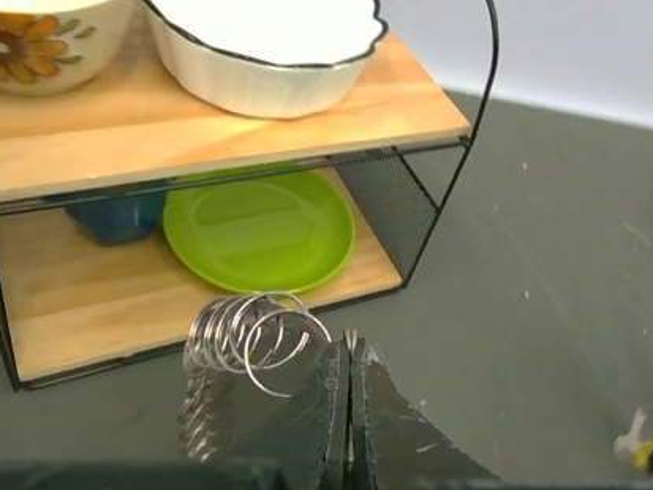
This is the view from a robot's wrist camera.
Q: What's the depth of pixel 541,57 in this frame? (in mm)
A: 740 mm
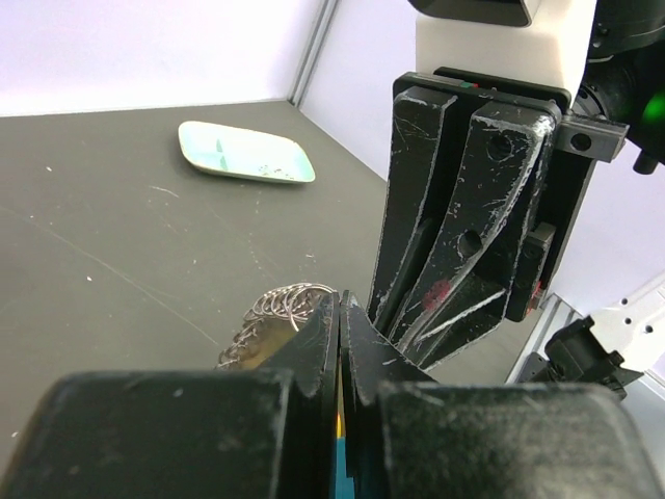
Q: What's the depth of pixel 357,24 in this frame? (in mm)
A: 842 mm
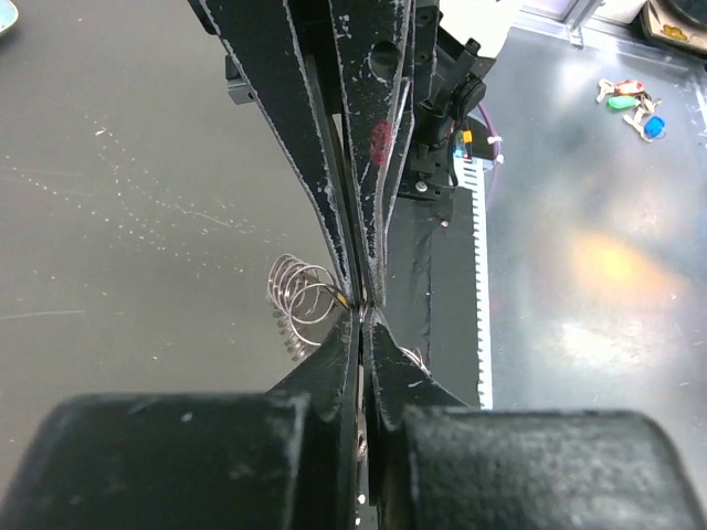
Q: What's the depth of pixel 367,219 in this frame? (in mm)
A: 129 mm
